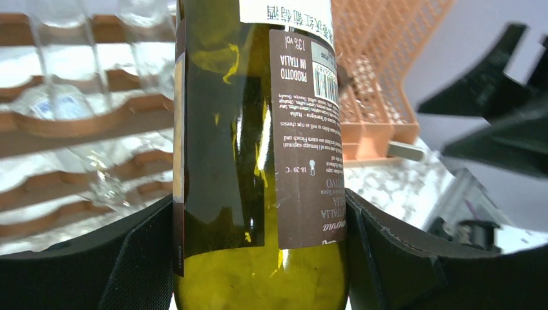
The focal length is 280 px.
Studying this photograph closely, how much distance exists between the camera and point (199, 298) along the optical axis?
0.301ft

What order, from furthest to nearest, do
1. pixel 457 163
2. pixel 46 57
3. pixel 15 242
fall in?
pixel 457 163, pixel 15 242, pixel 46 57

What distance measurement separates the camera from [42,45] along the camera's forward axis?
0.319 meters

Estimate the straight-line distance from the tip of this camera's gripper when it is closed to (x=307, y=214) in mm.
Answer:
57

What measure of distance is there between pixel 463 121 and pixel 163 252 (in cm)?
79.4

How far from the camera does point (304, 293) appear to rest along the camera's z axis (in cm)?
9.0

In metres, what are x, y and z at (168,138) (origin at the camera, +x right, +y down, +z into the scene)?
(-0.130, -0.024, 0.336)

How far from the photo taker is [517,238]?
1.499 feet

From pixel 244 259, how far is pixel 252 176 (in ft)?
0.087

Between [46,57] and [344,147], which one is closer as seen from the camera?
[46,57]

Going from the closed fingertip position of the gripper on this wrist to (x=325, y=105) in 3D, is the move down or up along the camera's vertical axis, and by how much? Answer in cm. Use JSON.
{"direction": "up", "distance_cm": 3.9}

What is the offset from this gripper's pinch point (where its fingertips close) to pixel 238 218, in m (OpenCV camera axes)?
(-0.005, 0.001, -0.059)

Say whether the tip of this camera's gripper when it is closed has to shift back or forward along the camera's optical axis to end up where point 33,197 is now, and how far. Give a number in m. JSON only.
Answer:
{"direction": "forward", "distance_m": 0.123}

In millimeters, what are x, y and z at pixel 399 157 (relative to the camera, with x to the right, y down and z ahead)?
(276, -1, 628)

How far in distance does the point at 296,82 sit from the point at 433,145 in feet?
2.642

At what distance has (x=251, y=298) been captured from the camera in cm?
8.7

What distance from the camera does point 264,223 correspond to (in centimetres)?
9.0

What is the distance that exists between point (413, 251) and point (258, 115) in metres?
0.061

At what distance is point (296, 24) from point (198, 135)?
0.183ft

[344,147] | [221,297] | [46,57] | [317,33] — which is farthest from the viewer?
[344,147]

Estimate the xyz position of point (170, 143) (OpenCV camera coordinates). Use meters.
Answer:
(-0.127, -0.018, 0.336)

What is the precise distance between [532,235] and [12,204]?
707 mm

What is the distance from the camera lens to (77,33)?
13.22 inches

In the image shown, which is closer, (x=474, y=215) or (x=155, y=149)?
(x=155, y=149)

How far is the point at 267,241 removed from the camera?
0.089 meters

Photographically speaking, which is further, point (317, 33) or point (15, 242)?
point (15, 242)

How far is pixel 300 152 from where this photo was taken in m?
0.097
